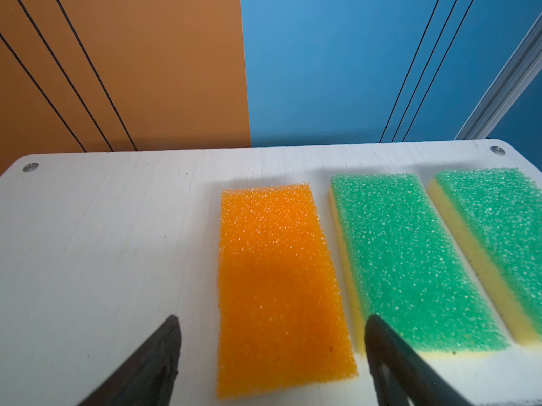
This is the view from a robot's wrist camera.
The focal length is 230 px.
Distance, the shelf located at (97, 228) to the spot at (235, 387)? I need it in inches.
~5.9 inches
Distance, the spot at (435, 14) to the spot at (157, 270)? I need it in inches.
~21.1 inches
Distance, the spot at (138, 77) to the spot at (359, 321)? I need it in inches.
~15.0 inches
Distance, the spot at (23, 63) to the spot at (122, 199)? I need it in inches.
~9.9 inches
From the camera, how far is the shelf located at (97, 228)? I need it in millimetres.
The shelf located at (97, 228) sits about 176 millimetres away.
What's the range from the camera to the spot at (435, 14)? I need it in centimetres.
Depth: 37.4 centimetres.
